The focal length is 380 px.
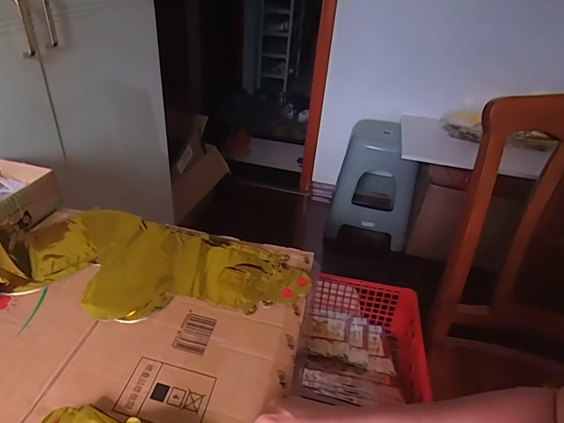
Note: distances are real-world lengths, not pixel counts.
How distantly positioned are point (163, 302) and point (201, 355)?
0.308ft

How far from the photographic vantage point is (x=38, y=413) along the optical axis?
357 millimetres

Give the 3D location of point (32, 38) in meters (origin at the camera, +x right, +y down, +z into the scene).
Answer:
(-0.478, -0.333, 0.685)

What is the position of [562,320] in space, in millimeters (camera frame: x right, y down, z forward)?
(643, 251, 948)

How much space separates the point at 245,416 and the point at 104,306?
0.23 m

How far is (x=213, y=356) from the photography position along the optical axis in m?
0.44

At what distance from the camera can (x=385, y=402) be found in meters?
0.75

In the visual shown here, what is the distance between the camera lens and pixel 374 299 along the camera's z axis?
38.96 inches

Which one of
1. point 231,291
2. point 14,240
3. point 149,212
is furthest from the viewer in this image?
point 149,212

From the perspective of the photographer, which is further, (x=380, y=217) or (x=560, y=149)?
(x=380, y=217)

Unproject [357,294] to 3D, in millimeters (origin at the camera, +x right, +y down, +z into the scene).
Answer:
(189, 213, 995)

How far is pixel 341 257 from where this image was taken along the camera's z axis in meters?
2.30

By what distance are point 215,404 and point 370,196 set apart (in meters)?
2.31

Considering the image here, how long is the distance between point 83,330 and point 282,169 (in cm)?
248.0

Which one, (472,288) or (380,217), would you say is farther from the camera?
(380,217)

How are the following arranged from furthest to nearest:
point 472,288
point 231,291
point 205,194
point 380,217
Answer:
point 205,194, point 380,217, point 472,288, point 231,291

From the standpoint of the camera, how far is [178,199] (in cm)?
222.3

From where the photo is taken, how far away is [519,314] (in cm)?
95.7

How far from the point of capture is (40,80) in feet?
2.36

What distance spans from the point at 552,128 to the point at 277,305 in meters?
0.71

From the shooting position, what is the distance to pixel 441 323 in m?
0.98

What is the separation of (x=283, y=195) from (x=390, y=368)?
1683 millimetres

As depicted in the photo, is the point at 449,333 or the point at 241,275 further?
the point at 449,333
